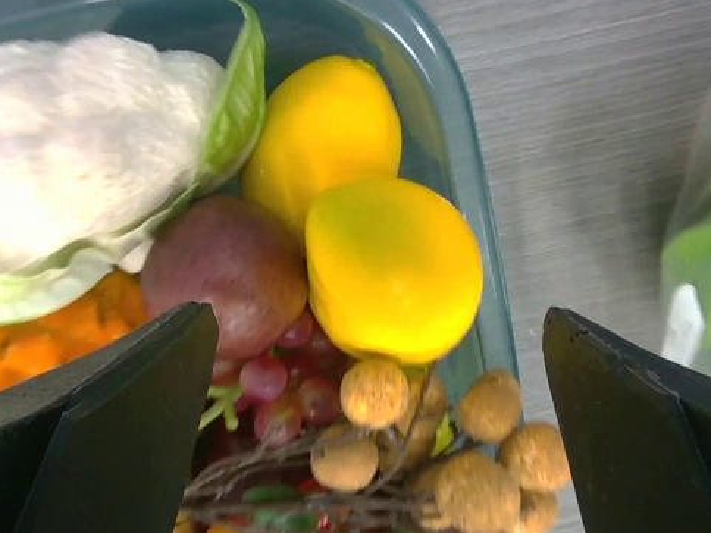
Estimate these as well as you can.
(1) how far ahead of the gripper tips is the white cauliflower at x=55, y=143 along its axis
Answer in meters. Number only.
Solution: 0.053
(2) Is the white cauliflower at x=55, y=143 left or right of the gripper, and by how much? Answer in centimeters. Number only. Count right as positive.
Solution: -9.6
